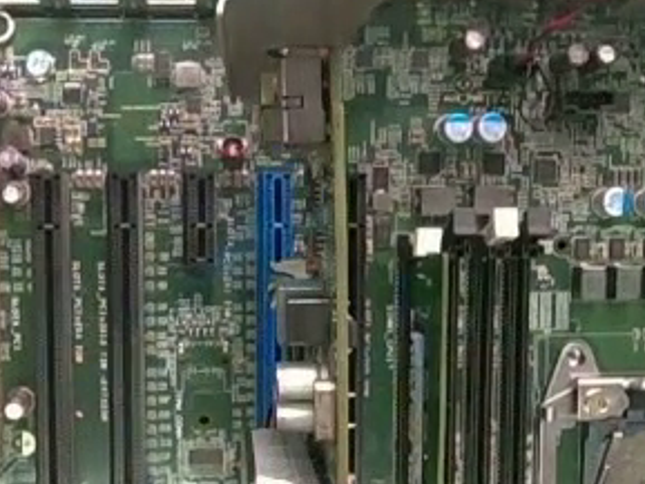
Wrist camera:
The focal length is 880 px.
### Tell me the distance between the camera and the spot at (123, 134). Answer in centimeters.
24.1

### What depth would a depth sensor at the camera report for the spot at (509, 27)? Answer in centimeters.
25.4

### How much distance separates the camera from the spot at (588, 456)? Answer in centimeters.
26.0

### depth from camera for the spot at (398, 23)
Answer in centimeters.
25.1

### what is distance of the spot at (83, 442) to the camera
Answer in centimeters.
24.0

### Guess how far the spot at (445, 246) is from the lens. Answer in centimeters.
23.9

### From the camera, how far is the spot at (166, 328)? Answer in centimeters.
24.3

